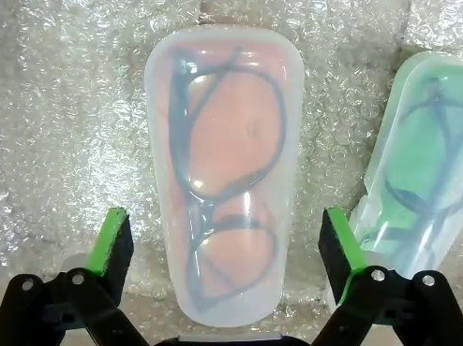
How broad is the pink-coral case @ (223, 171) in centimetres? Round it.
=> Something like 7 centimetres.
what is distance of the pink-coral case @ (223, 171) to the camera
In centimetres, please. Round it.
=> It's roughly 15 centimetres from the lens.
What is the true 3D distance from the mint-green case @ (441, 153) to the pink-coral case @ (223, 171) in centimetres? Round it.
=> Roughly 10 centimetres.
